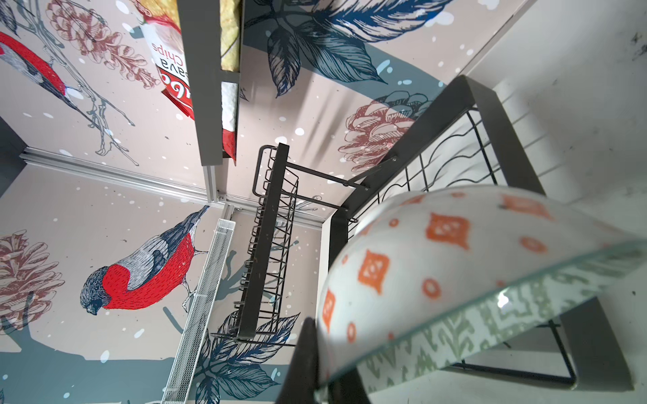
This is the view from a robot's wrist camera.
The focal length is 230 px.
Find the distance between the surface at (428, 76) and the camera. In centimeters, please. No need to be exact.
41
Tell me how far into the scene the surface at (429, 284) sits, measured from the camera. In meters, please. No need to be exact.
0.06
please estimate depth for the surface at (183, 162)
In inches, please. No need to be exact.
27
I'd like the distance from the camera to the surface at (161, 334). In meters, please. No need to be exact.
0.64
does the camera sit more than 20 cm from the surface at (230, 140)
yep
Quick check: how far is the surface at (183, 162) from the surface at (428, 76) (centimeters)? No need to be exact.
69
